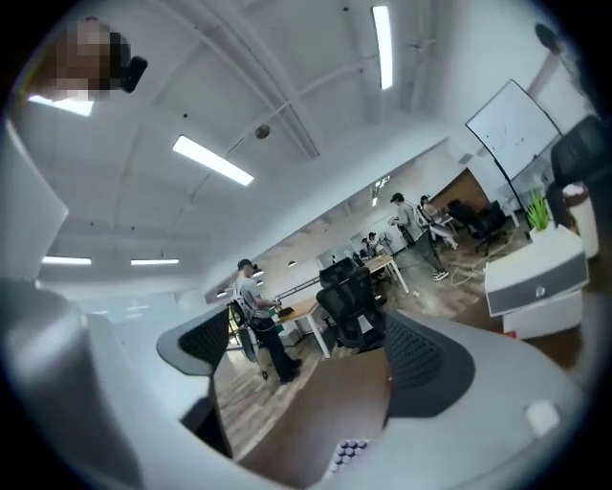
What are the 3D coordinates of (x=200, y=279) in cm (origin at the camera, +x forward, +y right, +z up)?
(445.9, -385.5, -140.3)

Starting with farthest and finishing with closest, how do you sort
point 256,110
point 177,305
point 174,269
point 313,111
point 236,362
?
point 177,305, point 174,269, point 236,362, point 313,111, point 256,110

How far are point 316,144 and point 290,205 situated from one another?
4.608 ft

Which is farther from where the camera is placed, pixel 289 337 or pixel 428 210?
pixel 428 210

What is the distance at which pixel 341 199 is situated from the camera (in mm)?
2747

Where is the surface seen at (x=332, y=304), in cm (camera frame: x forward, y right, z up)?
(115.2, 21.4, -53.7)

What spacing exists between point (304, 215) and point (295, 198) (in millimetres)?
462

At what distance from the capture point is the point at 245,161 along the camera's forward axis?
2481 mm

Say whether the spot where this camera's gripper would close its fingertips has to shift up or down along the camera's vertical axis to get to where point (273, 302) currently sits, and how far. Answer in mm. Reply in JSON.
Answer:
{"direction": "down", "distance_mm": 688}

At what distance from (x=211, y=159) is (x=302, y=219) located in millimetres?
2002

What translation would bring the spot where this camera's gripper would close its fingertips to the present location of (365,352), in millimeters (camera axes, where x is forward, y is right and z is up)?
(363, 242, -391)

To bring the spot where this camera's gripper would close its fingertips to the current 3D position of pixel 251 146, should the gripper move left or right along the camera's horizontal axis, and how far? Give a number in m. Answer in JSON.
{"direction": "left", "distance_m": 1.000}

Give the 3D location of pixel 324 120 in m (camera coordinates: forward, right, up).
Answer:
(2.276, 0.339, 2.309)

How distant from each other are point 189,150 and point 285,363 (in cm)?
267.7

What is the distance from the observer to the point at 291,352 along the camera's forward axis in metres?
2.207

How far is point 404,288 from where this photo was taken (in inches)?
90.04

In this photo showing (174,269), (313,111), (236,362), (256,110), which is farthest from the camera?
(174,269)

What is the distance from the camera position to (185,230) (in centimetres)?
337.0

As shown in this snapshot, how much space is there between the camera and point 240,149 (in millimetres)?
2196

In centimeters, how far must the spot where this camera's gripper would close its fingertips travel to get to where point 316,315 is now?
214.0

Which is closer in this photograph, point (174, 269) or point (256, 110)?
point (256, 110)

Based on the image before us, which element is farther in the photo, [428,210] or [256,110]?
[428,210]

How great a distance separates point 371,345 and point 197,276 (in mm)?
5748

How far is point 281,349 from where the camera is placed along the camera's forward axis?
4.923ft

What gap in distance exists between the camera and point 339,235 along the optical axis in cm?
544.1

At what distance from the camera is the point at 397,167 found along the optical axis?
237.4 cm

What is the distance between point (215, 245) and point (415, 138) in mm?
5933
